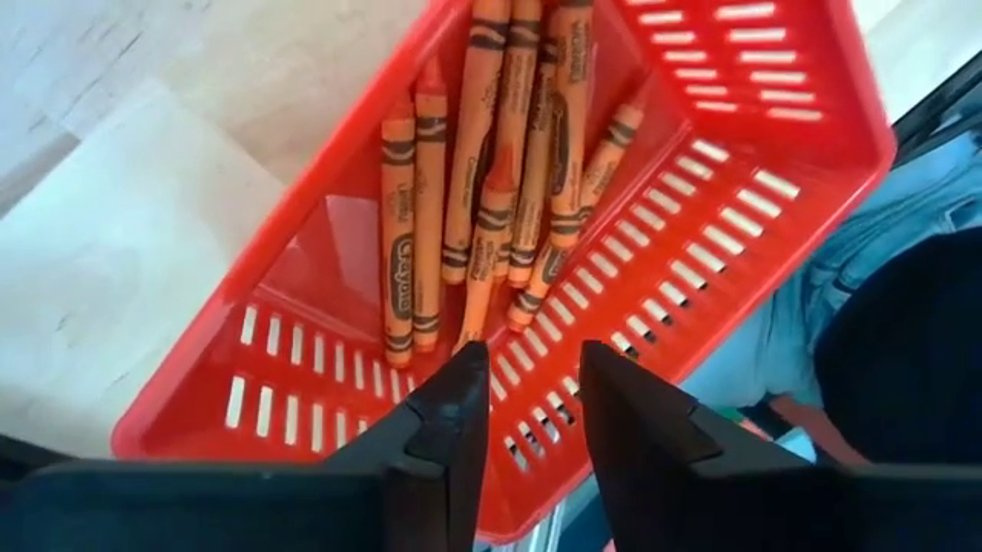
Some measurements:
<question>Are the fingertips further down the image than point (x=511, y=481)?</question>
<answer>No.</answer>
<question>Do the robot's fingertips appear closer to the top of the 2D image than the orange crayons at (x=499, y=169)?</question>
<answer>No.</answer>
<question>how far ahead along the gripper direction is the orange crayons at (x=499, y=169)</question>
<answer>The orange crayons at (x=499, y=169): 2.0 inches.</answer>
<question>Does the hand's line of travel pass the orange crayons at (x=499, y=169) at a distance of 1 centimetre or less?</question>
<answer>no</answer>
